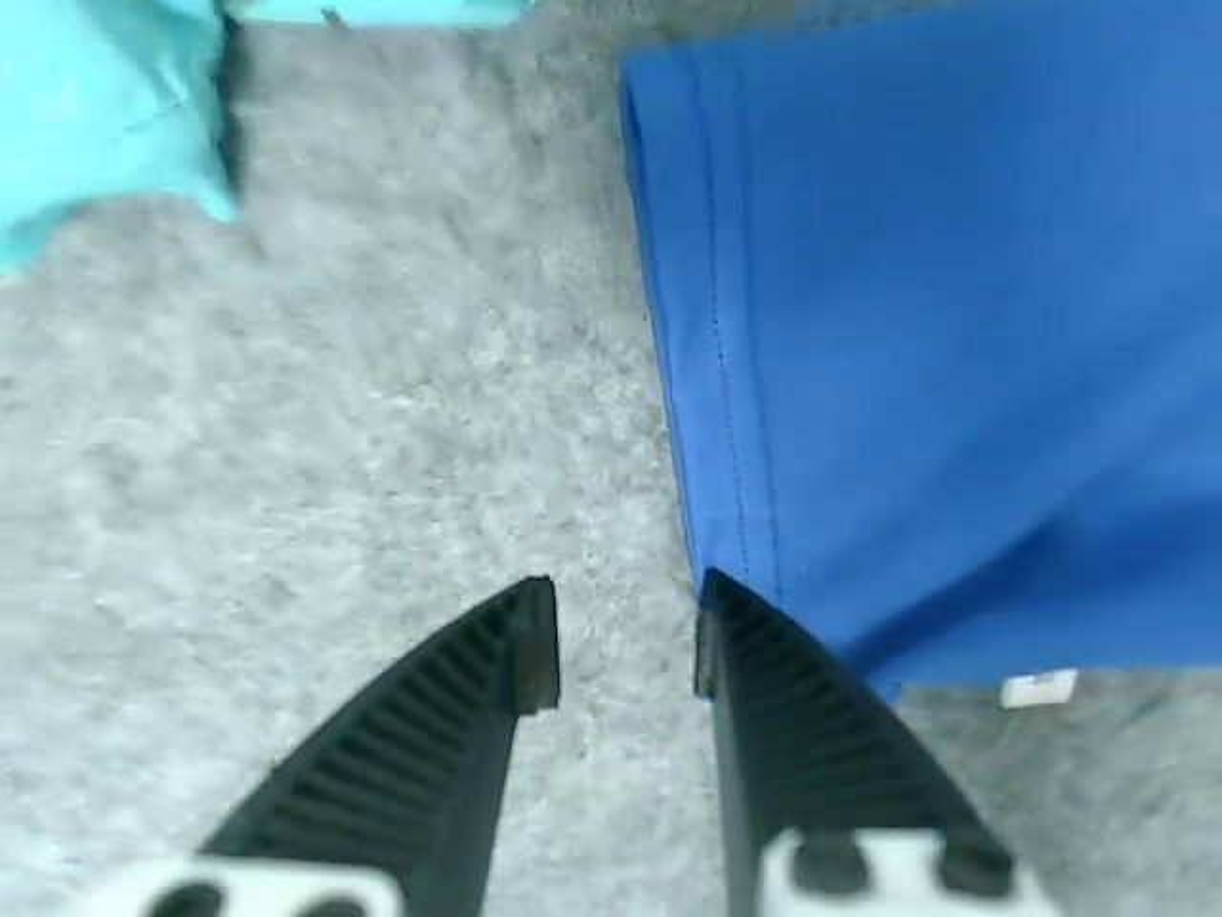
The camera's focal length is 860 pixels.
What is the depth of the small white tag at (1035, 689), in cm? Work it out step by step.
True span: about 1.7 cm
Edges: (1002, 693), (1076, 685)
Span in pixels = sqrt((1076 - 1002)^2 + (693 - 685)^2) = 74 px
Depth = focal length * true span / span in pixels = 860 * 1.7 / 74 = 19.8 cm
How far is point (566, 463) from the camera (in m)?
0.188
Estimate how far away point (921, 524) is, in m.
0.180
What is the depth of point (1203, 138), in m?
0.157
